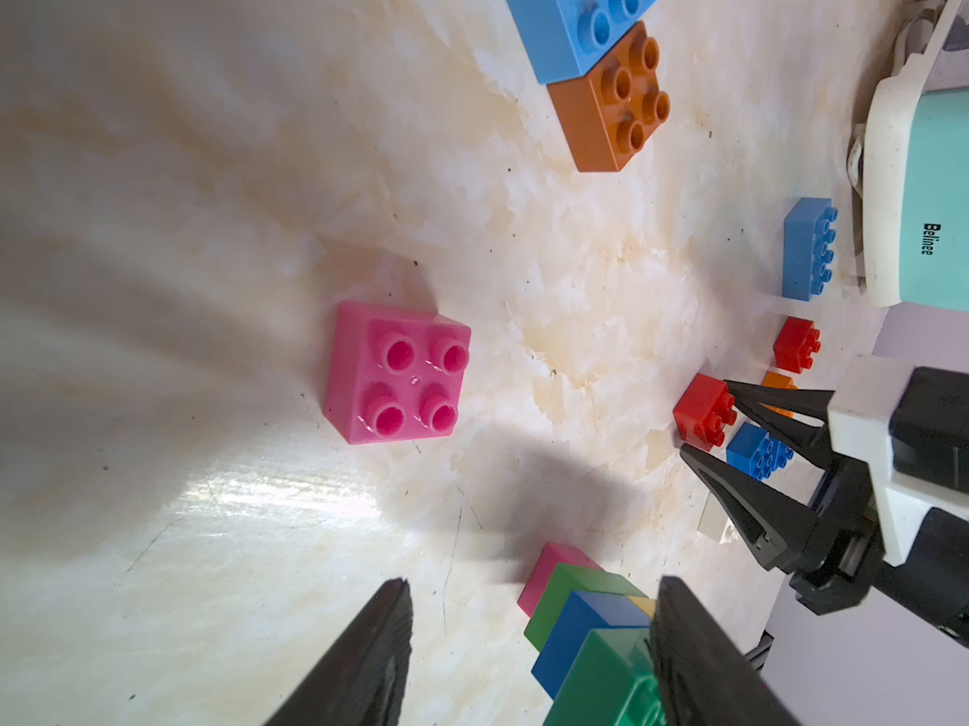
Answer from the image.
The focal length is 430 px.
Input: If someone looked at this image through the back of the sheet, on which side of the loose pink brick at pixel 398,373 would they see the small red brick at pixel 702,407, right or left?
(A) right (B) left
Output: B
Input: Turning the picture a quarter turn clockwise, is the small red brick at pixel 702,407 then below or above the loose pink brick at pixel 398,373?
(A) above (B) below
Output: B
